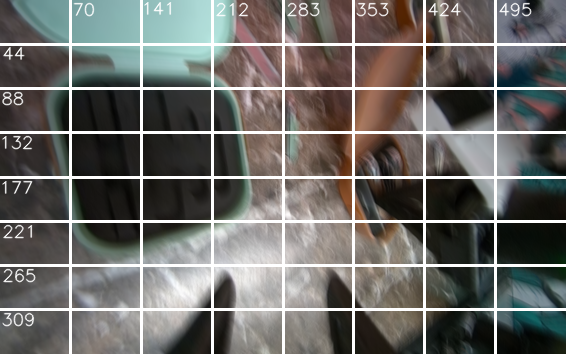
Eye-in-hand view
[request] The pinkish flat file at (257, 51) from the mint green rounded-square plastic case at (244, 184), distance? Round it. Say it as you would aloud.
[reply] Five inches
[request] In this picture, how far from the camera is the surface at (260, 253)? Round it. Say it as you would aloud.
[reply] Seven inches
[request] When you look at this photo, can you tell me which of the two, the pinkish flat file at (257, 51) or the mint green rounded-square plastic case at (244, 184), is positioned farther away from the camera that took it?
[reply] The pinkish flat file
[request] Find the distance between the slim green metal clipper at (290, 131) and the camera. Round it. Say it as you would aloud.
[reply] Eight inches
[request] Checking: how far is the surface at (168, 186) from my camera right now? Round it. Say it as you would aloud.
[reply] Six inches
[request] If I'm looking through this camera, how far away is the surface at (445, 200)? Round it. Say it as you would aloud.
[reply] Six inches
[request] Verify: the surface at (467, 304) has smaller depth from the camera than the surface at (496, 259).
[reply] No
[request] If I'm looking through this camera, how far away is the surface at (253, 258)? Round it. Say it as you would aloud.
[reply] Seven inches
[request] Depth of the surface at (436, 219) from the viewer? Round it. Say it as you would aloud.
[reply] Seven inches
